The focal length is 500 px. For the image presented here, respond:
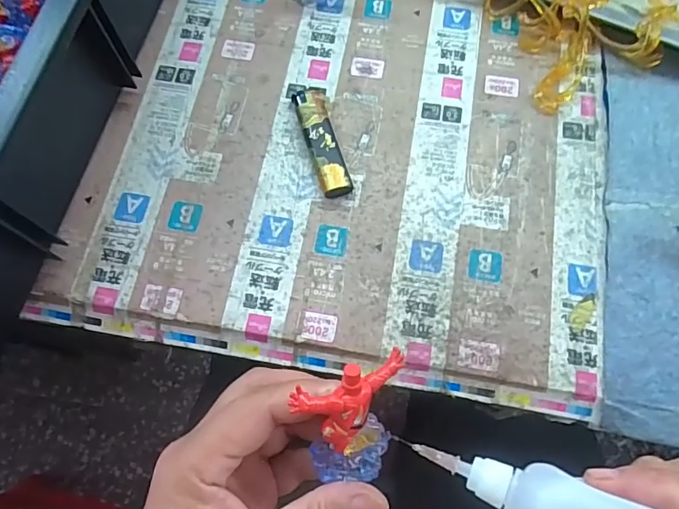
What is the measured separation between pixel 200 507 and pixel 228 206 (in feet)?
0.601

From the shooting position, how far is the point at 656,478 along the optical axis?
0.578ft

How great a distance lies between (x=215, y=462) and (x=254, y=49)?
288mm

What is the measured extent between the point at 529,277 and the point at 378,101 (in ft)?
0.517

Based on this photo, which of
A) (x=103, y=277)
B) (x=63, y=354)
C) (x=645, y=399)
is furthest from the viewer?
(x=63, y=354)

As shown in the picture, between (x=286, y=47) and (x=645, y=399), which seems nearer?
(x=645, y=399)

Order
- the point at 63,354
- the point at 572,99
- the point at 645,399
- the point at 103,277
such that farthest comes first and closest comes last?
the point at 63,354 > the point at 572,99 > the point at 103,277 > the point at 645,399

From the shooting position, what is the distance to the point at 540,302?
0.299 m

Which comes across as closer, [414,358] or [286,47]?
[414,358]

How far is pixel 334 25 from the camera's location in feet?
1.218

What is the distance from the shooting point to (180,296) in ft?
0.996

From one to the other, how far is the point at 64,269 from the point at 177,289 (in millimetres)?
74

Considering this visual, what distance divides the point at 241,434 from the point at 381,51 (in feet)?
0.929

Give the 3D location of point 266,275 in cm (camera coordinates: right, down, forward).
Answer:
(-4.5, 1.3, 30.7)

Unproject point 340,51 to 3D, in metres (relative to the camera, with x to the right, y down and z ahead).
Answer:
(0.001, -0.149, 0.365)

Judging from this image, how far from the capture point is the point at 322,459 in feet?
0.710

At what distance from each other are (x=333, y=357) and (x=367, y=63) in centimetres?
21.1

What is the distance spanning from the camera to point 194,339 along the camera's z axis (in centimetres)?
30.2

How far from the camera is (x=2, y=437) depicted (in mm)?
953

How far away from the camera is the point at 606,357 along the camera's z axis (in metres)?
0.286

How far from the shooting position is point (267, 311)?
300mm

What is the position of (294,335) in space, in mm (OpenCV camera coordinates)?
(-27, 48, 295)
